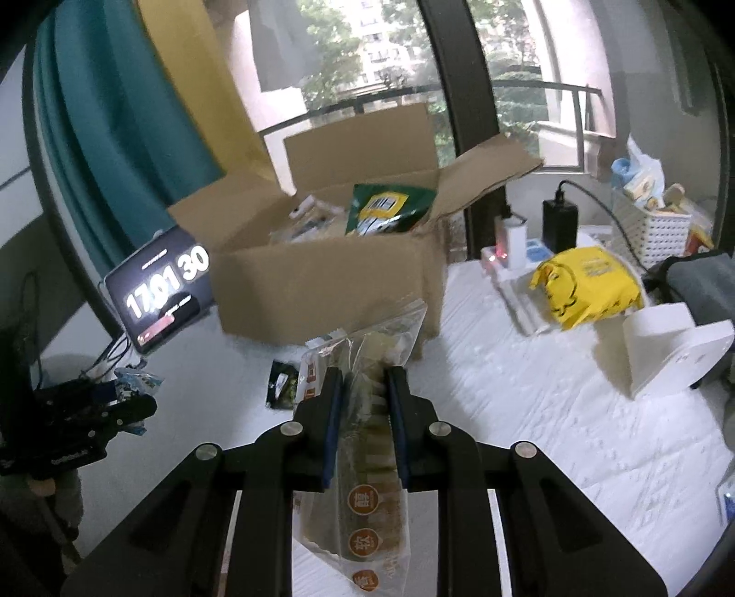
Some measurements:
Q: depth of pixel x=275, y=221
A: Approx. 445 millimeters.
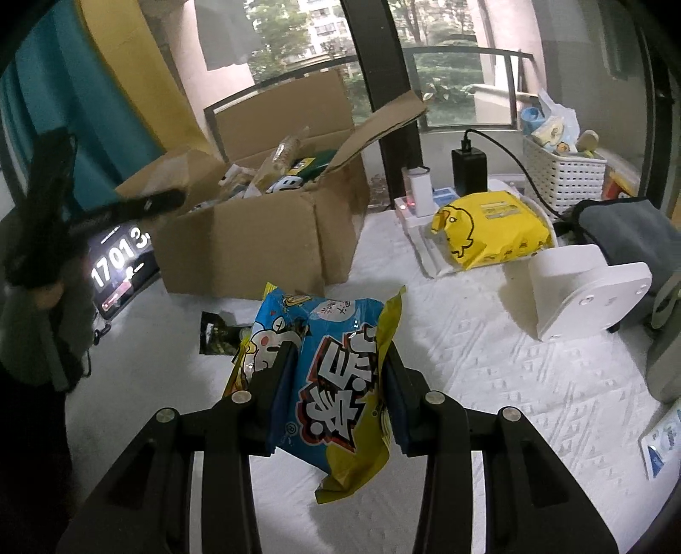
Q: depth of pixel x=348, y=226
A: Approx. 318 millimeters.
